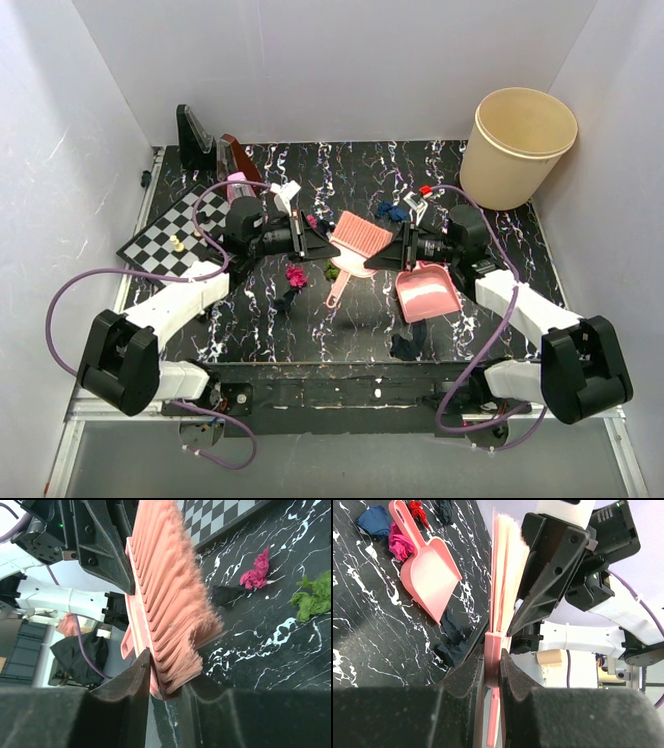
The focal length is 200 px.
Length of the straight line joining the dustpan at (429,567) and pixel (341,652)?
about 8.6 inches
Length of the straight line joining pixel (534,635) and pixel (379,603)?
about 13.6 inches
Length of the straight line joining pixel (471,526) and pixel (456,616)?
about 11.1 inches
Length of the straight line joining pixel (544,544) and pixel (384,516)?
about 9.8 inches
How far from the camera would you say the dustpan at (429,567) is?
about 15.8 inches
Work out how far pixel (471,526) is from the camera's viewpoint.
about 22.3 inches
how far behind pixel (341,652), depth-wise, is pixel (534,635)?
about 10.0 inches
